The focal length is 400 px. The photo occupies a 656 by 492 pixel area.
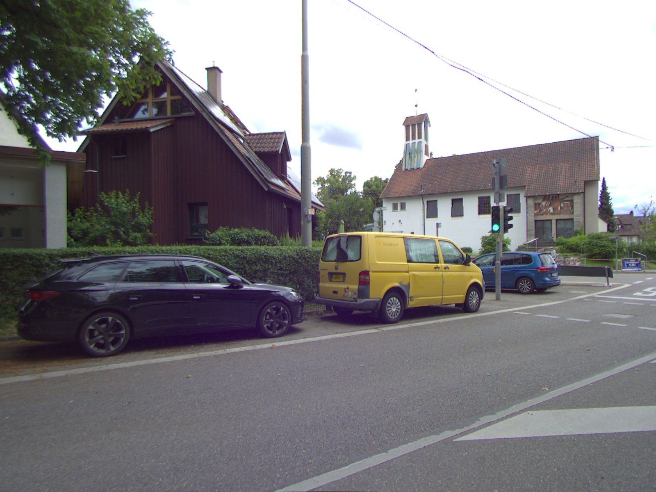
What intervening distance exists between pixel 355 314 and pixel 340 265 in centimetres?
143

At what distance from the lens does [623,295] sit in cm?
1325

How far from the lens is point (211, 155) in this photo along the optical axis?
52.7ft

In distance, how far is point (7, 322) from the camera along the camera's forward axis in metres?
7.24

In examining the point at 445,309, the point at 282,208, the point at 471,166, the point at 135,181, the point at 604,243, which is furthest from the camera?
the point at 471,166

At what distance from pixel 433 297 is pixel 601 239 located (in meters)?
30.6

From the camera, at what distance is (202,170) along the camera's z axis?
16091mm

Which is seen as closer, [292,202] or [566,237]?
[292,202]

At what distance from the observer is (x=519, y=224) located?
1843 inches

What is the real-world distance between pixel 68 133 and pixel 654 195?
82.1 m

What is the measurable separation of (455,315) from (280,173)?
12.3 metres

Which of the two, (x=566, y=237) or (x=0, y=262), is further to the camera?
(x=566, y=237)

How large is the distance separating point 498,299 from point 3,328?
40.7 ft

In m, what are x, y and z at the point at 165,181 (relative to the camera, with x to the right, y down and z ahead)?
(-6.45, -2.47, 16.04)

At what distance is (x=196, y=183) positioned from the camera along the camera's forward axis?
638 inches

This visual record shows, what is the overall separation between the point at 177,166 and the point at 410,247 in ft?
36.2

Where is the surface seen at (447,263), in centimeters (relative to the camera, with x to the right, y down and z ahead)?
(301, 41, 1011)

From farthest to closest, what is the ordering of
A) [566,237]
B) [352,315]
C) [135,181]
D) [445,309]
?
[566,237]
[135,181]
[445,309]
[352,315]

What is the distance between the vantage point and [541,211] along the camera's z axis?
145ft

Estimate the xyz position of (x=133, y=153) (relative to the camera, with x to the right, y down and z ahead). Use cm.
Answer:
(-730, -333, 1521)

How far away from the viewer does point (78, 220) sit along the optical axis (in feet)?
45.9

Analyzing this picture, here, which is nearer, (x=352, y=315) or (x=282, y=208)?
(x=352, y=315)

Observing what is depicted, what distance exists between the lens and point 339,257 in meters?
10.2
